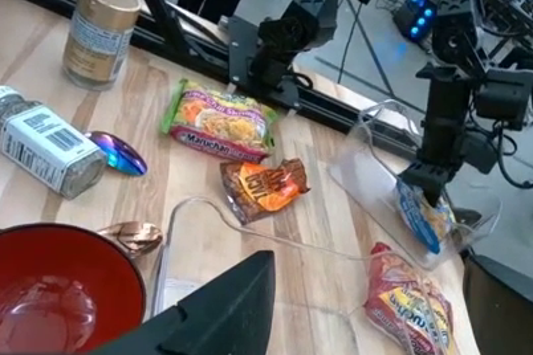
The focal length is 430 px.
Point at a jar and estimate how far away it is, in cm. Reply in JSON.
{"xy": [37, 141], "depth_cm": 36.8}
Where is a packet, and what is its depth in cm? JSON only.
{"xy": [215, 121], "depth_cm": 54.0}
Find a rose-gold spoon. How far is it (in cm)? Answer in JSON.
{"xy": [138, 236], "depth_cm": 38.3}
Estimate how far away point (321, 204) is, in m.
0.612
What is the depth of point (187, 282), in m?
0.411
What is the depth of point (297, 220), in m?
0.561
